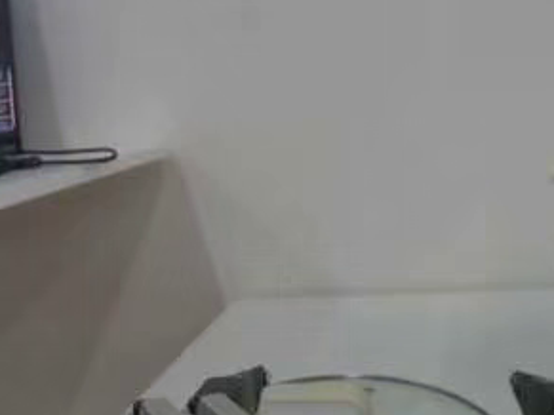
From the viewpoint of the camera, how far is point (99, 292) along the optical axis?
2.955 ft

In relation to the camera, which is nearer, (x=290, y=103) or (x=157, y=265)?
(x=290, y=103)

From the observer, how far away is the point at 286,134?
2.572 ft

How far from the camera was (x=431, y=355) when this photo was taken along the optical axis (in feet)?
1.928

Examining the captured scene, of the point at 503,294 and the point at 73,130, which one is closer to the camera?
the point at 503,294

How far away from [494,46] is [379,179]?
203mm

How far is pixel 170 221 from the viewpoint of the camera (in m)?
0.852

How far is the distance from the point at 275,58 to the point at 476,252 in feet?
1.113

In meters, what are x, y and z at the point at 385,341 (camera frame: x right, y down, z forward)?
(0.112, 0.138, 0.633)

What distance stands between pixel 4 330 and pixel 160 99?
1.362 feet

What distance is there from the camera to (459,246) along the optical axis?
2.425 ft

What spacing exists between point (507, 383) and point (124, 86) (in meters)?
0.593

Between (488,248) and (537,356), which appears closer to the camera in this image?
(537,356)

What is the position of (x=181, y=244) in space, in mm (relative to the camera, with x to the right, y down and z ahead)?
(-122, 49, 852)

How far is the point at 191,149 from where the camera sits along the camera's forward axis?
2.711 feet

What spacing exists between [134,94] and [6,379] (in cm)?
46.9

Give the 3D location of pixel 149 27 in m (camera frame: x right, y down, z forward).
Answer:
(-0.155, -0.223, 0.816)

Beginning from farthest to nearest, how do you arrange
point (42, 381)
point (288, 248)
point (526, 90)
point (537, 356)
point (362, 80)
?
point (42, 381)
point (288, 248)
point (362, 80)
point (526, 90)
point (537, 356)

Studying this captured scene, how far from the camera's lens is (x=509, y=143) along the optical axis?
0.703 m

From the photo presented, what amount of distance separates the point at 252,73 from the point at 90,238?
32.1 centimetres

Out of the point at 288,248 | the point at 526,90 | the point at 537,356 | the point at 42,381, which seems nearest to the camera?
the point at 537,356

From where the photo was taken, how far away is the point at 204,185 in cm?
82.9

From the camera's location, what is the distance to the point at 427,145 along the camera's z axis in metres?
0.732
